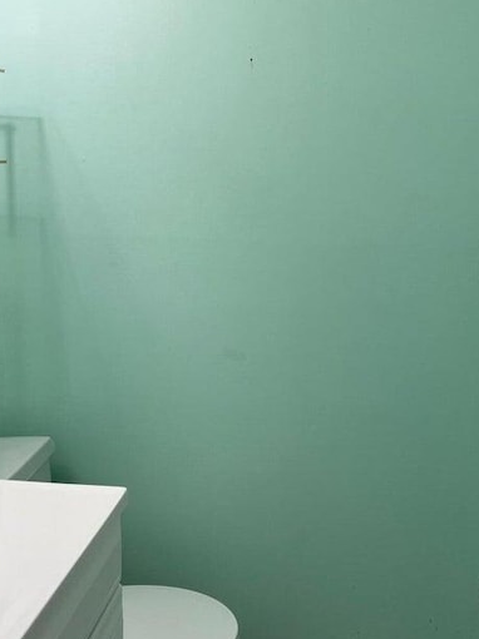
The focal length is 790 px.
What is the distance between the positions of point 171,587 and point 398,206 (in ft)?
3.84

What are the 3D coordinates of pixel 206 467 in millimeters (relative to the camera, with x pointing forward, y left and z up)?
(2138, 89, -400)

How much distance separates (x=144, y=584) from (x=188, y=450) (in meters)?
0.41

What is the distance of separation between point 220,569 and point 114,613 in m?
0.89

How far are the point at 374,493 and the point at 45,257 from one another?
107cm

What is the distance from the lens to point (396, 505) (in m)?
2.09

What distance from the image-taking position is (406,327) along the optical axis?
1993 millimetres

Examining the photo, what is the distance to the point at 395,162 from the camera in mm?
1920

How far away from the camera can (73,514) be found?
4.16 ft

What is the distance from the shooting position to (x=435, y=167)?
1909mm

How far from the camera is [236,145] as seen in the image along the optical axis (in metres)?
1.96

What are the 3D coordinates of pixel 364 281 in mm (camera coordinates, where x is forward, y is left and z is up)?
(1982, -315, 97)

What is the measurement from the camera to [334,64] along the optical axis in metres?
1.90

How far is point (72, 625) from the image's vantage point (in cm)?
112

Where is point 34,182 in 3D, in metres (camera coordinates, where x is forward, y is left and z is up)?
(2.05, 0.53, 0.35)

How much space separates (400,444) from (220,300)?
0.60 m

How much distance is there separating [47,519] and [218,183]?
1.02 m

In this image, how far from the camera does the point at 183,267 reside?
6.69 feet
